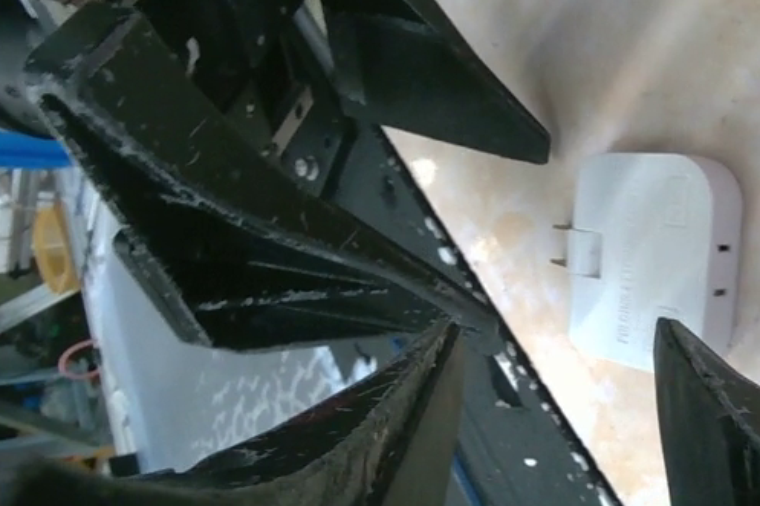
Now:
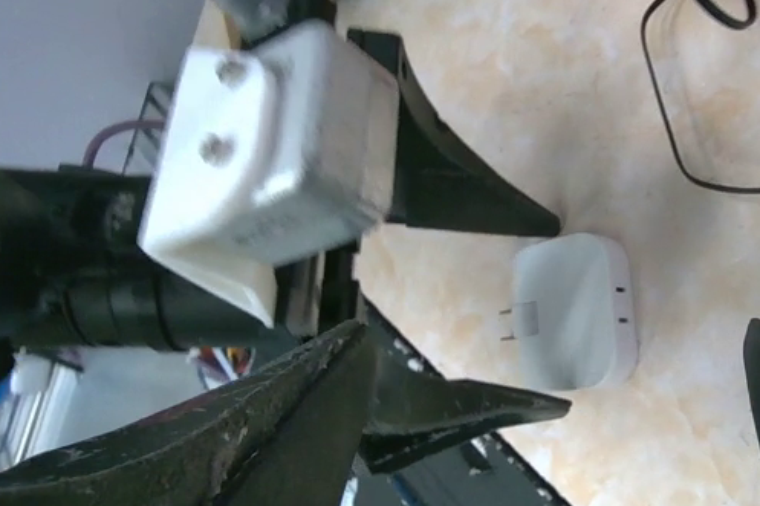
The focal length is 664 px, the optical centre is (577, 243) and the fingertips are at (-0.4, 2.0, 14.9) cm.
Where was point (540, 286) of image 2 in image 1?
[610, 214]
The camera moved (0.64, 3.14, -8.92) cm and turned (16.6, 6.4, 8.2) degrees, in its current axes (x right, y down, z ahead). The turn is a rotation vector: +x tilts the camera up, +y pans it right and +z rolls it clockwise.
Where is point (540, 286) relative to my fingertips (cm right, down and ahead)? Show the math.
Same point in image 1: (610, 214)
Lens distortion: small
With the camera's turn undone = (610, 214) rotated by (-16.6, -6.4, -8.2) degrees = (545, 410)
Disparity in y = 410 − 286 = 124 px
Pixels from centre = 410 − 243 = 167 px
Depth = (focal length × move down − pixels from centre × move ahead) ÷ disparity = (664 × 3.14 − 167 × (-8.92)) ÷ 124 = (2084.96 − (-1489.64)) ÷ 124 = 3574.6 ÷ 124 = 28.8 cm
Right of the camera = (x − centre x) × depth ÷ focal length = (540 − 577) × 28.8 ÷ 664 = -1.6 cm
Down from the camera = (y − centre y) × depth ÷ focal length = (286 − 243) × 28.8 ÷ 664 = 1.9 cm
Offset = (right, down, depth) − fingertips = (-1.6, 1.9, 28.8) − (-0.4, 2.0, 14.9) = (-1.2, -0.1, 13.9) cm
Between the fingers? no
